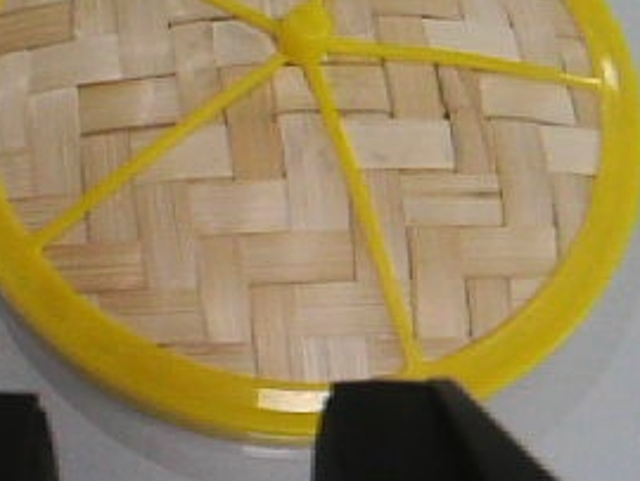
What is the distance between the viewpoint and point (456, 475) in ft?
0.334

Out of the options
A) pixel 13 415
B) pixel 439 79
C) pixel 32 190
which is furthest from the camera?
pixel 439 79

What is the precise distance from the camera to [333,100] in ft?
1.137

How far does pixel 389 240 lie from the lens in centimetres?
34.2

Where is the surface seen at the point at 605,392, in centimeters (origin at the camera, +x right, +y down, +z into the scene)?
(8.4, 4.5, 37.0)

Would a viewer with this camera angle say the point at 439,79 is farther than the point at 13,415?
Yes

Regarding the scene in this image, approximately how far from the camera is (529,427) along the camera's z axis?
36.1 centimetres

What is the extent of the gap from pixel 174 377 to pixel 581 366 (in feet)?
0.417

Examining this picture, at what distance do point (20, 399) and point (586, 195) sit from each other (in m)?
0.284

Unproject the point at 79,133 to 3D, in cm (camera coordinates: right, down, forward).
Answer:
(-7.1, -3.2, 34.1)

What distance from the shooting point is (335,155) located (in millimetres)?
342

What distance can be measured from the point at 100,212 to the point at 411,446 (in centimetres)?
24.0

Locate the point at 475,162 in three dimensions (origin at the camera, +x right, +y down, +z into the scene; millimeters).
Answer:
(46, -24, 356)

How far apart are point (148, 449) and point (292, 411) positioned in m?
0.044

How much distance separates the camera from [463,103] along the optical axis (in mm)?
360

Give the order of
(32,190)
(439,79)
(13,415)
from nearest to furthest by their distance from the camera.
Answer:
1. (13,415)
2. (32,190)
3. (439,79)

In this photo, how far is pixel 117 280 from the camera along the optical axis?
331 millimetres

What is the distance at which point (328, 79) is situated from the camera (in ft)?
1.143

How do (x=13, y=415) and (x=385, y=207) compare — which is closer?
(x=13, y=415)

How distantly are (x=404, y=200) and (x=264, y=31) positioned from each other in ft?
0.216

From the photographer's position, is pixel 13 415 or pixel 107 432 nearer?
pixel 13 415

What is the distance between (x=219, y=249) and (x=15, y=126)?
0.073 m

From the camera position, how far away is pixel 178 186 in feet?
1.102
